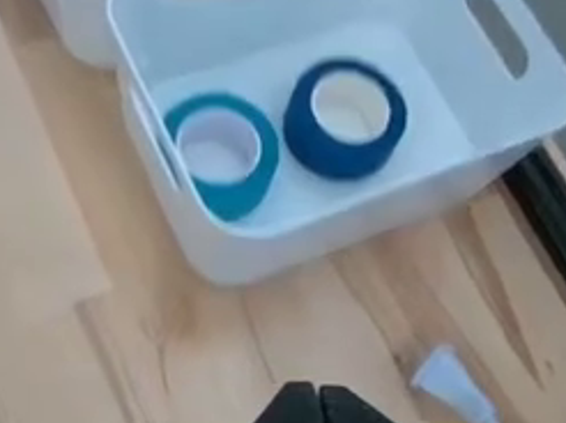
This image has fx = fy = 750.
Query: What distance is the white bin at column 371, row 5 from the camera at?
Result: 42.6cm
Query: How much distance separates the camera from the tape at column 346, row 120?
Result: 39.1cm
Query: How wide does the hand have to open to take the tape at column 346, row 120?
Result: 5.9cm
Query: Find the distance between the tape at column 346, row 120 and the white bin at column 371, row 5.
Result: 8.4cm
